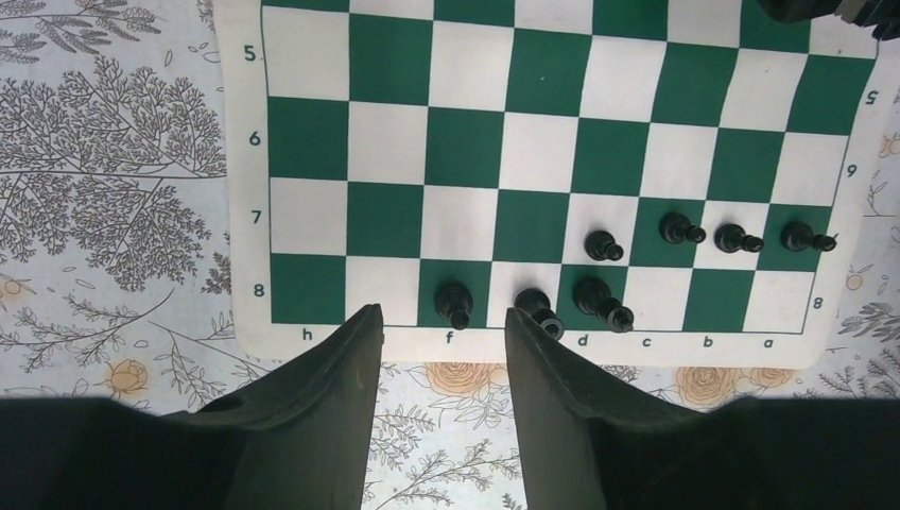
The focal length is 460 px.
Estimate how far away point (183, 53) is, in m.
0.20
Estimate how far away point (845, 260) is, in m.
0.25
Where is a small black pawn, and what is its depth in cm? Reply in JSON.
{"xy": [454, 298], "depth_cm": 22.9}
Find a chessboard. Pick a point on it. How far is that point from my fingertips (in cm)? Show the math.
Where the fingertips would meet: at (445, 317), depth ≈ 14.9 cm
Chessboard: at (461, 133), depth ≈ 22.0 cm
Forward = object depth - fingertip depth = 22.0 - 14.9 = 7.1 cm
Right of the fingertips ≈ 0.6 cm
Down from the fingertips ≈ -8.0 cm
Distance = √(forward² + right² + down²) = √(7.1² + 0.6² + (-8.0)²) = 10.7 cm
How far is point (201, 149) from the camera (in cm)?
21.3
